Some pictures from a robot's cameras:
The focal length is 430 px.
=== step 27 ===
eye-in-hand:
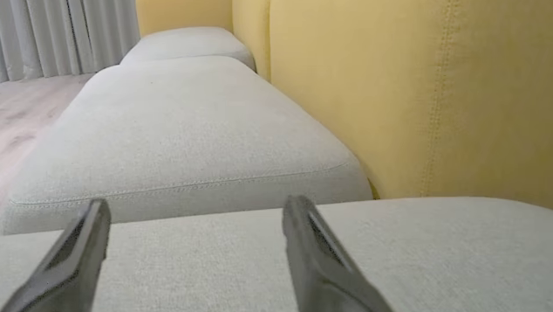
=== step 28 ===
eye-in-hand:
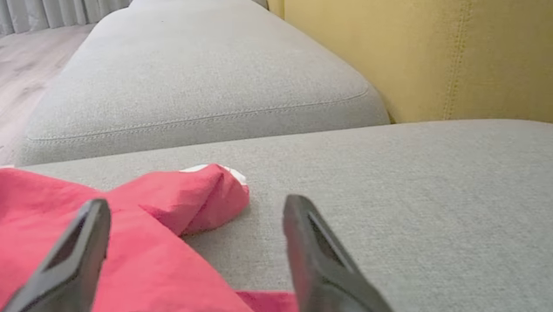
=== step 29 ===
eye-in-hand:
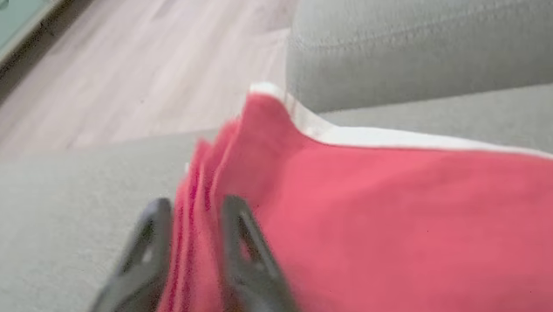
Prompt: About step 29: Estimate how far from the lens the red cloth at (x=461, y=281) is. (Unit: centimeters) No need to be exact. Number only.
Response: 15

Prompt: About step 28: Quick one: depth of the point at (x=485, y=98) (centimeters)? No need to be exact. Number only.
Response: 59

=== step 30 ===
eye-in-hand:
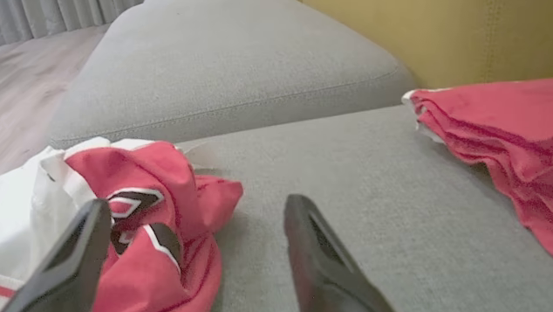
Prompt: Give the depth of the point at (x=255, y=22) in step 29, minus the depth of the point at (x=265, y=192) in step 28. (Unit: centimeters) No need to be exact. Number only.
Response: 96

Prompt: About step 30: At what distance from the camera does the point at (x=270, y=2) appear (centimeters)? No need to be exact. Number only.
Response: 105

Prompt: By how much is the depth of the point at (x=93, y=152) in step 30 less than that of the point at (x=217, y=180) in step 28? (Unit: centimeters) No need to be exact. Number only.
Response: 5

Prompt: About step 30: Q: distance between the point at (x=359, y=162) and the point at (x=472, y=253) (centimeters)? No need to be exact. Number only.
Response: 11

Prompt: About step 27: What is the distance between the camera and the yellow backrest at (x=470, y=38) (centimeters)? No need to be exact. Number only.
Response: 54

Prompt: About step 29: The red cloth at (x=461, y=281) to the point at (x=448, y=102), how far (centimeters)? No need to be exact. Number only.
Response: 17

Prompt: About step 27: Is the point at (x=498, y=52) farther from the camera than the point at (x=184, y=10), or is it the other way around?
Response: point at (x=184, y=10)

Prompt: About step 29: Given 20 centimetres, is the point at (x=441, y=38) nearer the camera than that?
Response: no

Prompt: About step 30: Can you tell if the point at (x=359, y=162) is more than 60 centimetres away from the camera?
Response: no

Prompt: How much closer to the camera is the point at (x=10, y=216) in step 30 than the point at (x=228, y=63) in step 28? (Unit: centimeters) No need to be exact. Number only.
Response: 53

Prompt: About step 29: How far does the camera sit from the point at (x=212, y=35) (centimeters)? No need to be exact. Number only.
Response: 136

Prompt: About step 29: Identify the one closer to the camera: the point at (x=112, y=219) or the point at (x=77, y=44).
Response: point at (x=112, y=219)

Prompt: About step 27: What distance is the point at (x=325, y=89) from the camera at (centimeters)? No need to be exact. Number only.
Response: 93

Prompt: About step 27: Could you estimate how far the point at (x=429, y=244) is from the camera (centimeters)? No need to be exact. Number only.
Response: 38

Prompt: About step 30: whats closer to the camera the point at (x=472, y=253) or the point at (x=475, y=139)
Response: point at (x=472, y=253)

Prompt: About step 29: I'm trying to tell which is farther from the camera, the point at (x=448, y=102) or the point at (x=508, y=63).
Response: point at (x=508, y=63)

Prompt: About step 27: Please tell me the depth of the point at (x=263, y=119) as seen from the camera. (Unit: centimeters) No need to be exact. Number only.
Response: 79

